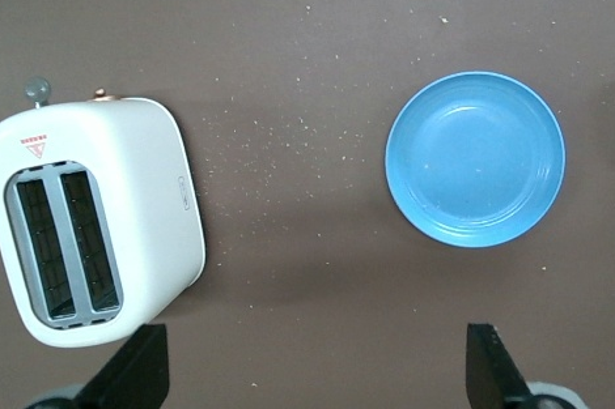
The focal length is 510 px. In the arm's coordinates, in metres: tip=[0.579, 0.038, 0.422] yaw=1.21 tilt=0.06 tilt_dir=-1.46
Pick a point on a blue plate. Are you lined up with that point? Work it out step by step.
Blue plate: pixel (475, 144)
Spot straight below the gripper: (363, 152)
Gap right in the image ≈ 0.127 m
Gap up in the image ≈ 0.009 m
Image right, in the arm's axes = (cos(yaw), sin(yaw)) = (cos(1.21), sin(1.21)) = (0.353, 0.936)
Image up, in the arm's axes = (-sin(yaw), cos(yaw)) = (-0.936, 0.353)
Move = gap right × image right + gap up × image up = 0.127 × (0.353, 0.936) + 0.009 × (-0.936, 0.353) = (0.036, 0.122) m
Target = tip + move = (0.579, 0.038) + (0.036, 0.122) = (0.615, 0.160) m
Length of the move = √(0.036² + 0.122²) = 0.127 m
Lined up (within 0.02 m)? 0.127 ≥ 0.02, so no
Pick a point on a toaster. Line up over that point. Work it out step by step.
Toaster: pixel (89, 179)
Spot straight below the gripper: (363, 152)
Gap right in the image ≈ -0.234 m
Gap up in the image ≈ 0.002 m
Image right, in the arm's axes = (cos(yaw), sin(yaw)) = (cos(1.21), sin(1.21)) = (0.353, 0.936)
Image up, in the arm's axes = (-sin(yaw), cos(yaw)) = (-0.936, 0.353)
Move = gap right × image right + gap up × image up = -0.234 × (0.353, 0.936) + 0.002 × (-0.936, 0.353) = (-0.084, -0.218) m
Target = tip + move = (0.579, 0.038) + (-0.084, -0.218) = (0.495, -0.180) m
Length of the move = √((-0.084)² + (-0.218)²) = 0.234 m
Lined up before the move (within 0.02 m)? 0.234 ≥ 0.02, so no
